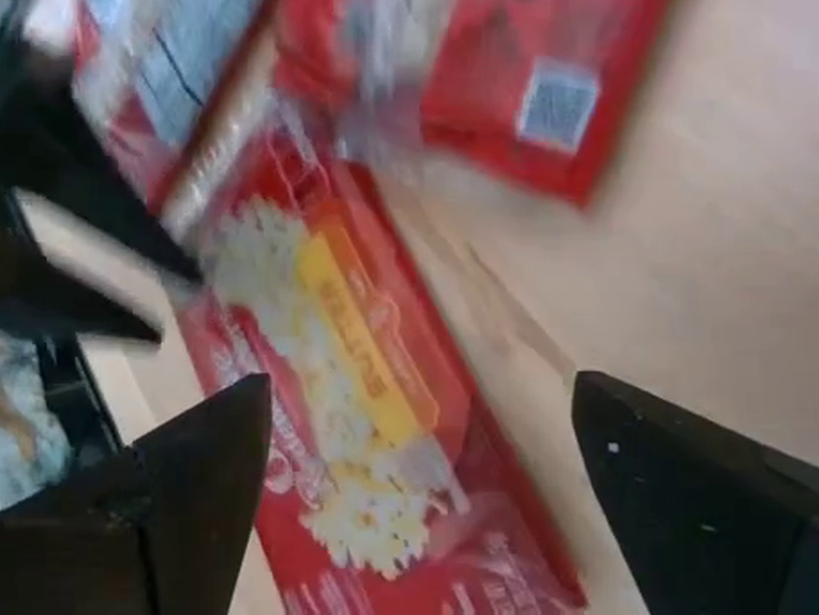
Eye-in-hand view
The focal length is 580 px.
How far ahead of the fingertips, along the gripper's axis, is the red popcorn packet at pixel column 407, row 528?
Answer: 3.1 cm.
How big is the gap between the gripper tips and the popcorn bag at pixel column 515, row 49?
Answer: 7.3 cm.
